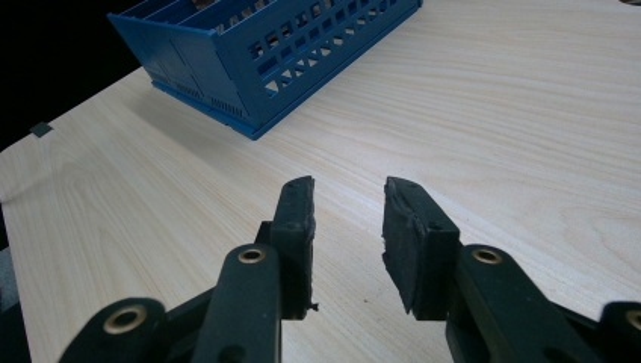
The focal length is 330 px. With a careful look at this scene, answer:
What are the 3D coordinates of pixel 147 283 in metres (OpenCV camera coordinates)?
(-0.113, 0.067, 0.214)

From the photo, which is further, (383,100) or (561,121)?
(383,100)

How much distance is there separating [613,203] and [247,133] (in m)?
0.25

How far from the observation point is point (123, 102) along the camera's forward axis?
1.410ft

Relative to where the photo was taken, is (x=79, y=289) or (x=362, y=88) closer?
(x=79, y=289)

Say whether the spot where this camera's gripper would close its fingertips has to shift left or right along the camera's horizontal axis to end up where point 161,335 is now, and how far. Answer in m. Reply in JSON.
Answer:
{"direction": "left", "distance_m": 0.037}

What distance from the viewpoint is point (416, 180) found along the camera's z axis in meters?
0.21

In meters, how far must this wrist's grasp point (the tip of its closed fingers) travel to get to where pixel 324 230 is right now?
0.10

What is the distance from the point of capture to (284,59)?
287mm

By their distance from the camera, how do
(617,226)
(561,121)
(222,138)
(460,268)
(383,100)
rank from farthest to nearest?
(222,138), (383,100), (561,121), (617,226), (460,268)

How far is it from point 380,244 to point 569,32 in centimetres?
25.3

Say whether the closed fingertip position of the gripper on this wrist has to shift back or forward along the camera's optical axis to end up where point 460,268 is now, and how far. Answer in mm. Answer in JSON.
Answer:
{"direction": "back", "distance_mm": 44}

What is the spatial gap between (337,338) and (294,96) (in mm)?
214

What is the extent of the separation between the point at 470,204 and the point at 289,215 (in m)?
0.14

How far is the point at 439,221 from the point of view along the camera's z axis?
7.5 centimetres

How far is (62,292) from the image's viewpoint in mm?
229

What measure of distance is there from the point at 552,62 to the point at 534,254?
175 millimetres

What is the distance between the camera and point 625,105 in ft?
0.68

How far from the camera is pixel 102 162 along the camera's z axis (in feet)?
1.10

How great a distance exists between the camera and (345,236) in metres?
0.20

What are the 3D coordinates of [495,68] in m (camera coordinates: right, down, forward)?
(0.143, -0.092, 0.268)

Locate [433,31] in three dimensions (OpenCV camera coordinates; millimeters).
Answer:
(117, -155, 338)

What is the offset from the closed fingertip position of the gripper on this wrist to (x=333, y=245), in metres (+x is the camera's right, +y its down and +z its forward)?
(-0.001, 0.032, 0.083)

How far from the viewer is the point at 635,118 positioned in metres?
0.20

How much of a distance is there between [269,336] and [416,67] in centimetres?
29.6

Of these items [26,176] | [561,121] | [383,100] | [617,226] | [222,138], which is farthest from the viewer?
[26,176]

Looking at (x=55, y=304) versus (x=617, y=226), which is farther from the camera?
(x=55, y=304)
